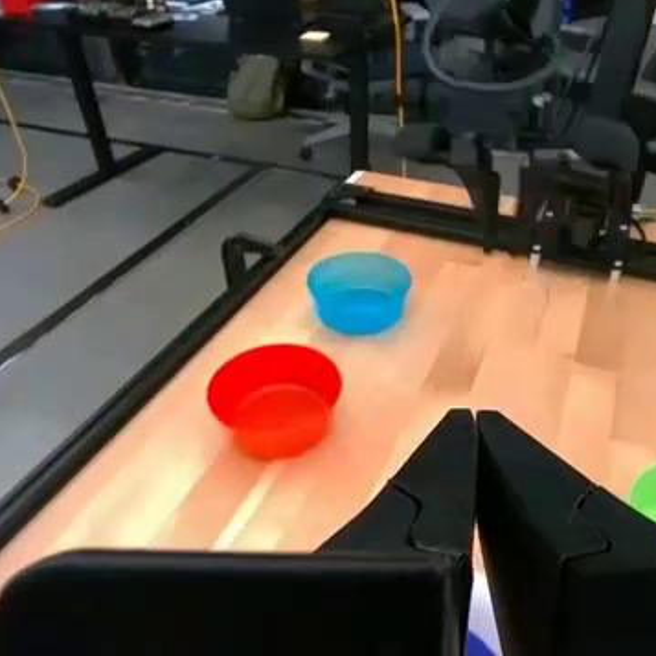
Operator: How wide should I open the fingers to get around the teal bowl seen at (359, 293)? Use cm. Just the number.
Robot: 11.0
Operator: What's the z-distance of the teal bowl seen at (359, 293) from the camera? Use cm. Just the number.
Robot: 69.7
